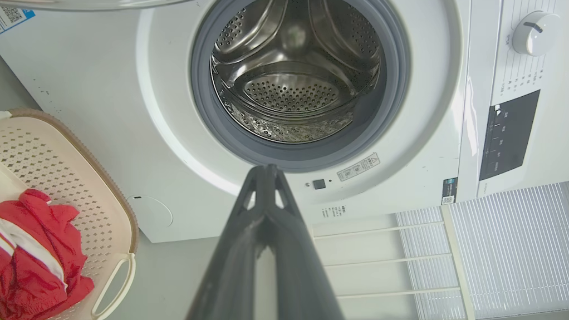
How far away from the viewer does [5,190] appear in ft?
1.340

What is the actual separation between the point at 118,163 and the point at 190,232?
0.763ft

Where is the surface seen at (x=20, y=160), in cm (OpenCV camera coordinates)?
(-42.8, 0.1, 41.2)

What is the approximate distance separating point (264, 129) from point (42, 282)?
417mm

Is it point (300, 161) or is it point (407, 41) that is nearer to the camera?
point (407, 41)

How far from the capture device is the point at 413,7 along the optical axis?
0.365 m

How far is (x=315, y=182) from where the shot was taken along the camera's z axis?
0.556m

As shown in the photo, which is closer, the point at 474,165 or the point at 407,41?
the point at 407,41

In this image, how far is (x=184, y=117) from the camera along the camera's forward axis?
0.484m

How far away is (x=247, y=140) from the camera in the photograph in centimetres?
53.2

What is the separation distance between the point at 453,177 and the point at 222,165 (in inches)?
16.94

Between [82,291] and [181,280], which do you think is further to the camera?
[181,280]

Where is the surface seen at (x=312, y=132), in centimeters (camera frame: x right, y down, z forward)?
(5.3, -5.4, 54.2)

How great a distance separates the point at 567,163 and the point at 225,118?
653 mm

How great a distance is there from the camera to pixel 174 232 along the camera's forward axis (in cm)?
65.9

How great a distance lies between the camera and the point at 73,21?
0.378 m

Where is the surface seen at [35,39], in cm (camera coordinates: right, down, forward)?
(-39.2, -19.0, 39.7)

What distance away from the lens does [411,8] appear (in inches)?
14.40

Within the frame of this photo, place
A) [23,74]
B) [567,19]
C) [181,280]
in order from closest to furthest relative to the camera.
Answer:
[567,19] < [23,74] < [181,280]

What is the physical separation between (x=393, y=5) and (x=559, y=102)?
33.0 centimetres

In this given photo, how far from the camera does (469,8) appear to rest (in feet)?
1.156

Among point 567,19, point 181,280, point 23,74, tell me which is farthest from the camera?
point 181,280

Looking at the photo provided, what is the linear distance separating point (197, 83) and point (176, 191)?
24.5 cm
